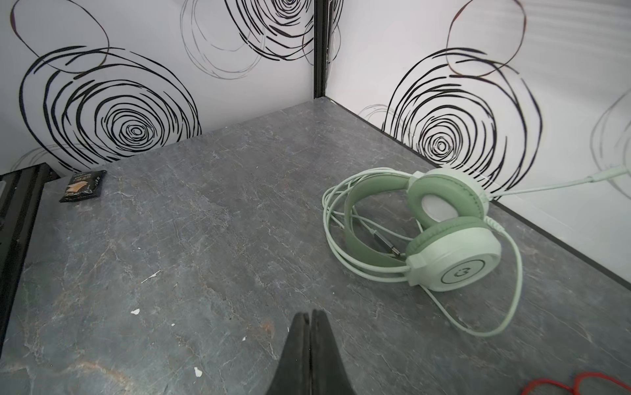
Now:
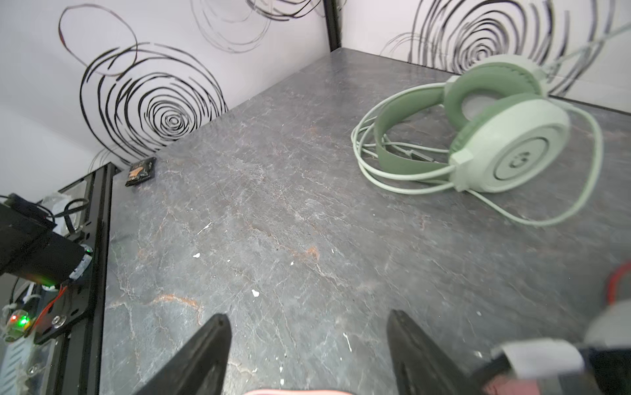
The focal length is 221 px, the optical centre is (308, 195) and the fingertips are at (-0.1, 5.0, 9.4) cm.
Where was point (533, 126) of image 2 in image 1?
[475, 254]
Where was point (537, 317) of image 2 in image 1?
out of view
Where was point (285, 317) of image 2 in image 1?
out of view
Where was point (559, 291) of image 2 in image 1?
out of view
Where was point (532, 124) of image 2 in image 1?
[475, 251]
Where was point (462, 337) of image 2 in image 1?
out of view
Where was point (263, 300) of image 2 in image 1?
[205, 382]
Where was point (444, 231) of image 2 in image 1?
[394, 323]
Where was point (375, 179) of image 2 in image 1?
[339, 255]
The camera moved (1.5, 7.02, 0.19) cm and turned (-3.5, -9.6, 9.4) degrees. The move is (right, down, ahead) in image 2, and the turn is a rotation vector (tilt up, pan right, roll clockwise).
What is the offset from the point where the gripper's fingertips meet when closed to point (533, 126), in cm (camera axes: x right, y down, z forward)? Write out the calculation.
In image 1: (475, 254)
Lens distortion: small, but non-square pixels can throw off triangulation
Estimated depth ≈ 20.1 cm
Right of the camera ≈ 20.6 cm
Down from the camera ≈ -5.9 cm
Offset = (right, down, depth) − fingertips = (20.6, -5.9, 20.1) − (-0.1, 5.0, 9.4) = (20.7, -10.9, 10.7) cm
Between the fingers? no
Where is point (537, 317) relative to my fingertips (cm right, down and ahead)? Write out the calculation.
In image 1: out of view, so can't triangulate
Estimated depth ≈ 19.1 cm
Right of the camera ≈ 19.9 cm
Down from the camera ≈ 9.9 cm
Offset = (right, down, depth) − fingertips = (19.9, 9.9, 19.1) − (-0.1, 5.0, 9.4) = (20.0, 4.9, 9.7) cm
Between the fingers? no
